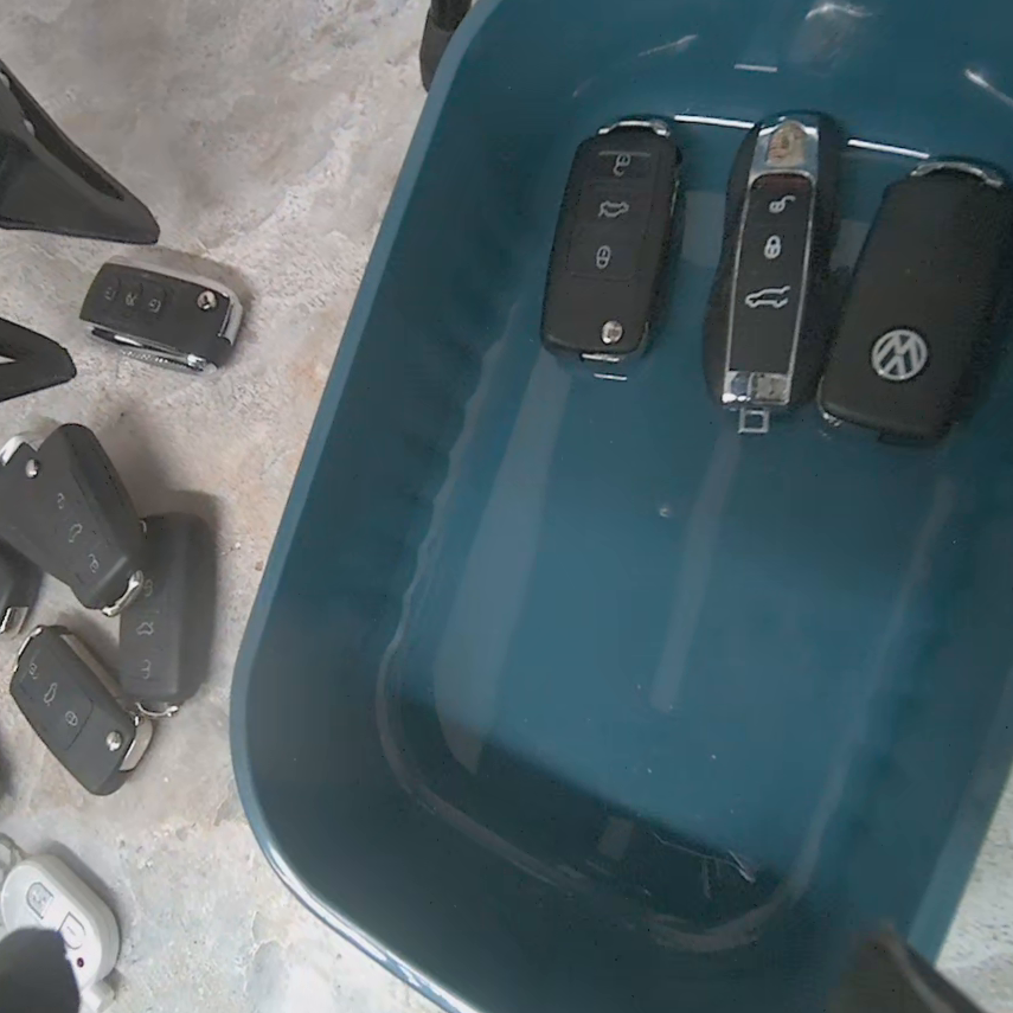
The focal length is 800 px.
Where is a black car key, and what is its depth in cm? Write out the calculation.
Location: (617, 207)
Edge pixels: (593, 359), (639, 120)
Size in the image = sqrt((639 - 593)^2 + (359 - 120)^2) = 243 px
Real size: about 7.0 cm
Depth = focal length * real size / size in the image = 800 * 7.0 / 243 = 23.0 cm
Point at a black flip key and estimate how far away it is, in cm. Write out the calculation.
Location: (96, 736)
Edge pixels: (42, 740), (112, 678)
Size in the image = sqrt((112 - 42)^2 + (740 - 678)^2) = 94 px
Real size: about 3.7 cm
Depth = focal length * real size / size in the image = 800 * 3.7 / 94 = 31.5 cm
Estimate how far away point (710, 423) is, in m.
0.236
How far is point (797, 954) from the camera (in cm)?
19.8
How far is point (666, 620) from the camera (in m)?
0.235
